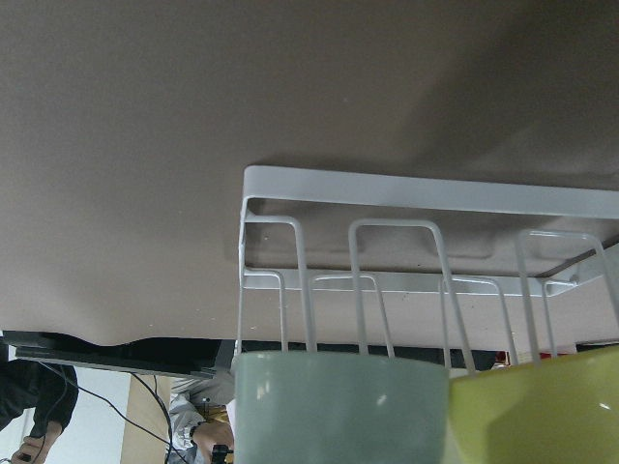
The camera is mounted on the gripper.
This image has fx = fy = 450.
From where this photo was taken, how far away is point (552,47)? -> Around 0.127 m
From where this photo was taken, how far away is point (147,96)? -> Around 0.143 m
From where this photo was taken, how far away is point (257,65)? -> Around 0.132 m
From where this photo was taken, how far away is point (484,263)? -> Around 0.294 m
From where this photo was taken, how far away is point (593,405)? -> Around 0.136 m
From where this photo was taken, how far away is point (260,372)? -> Around 0.140 m
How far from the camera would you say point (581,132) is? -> Around 0.164 m
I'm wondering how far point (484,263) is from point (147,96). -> Around 0.233 m
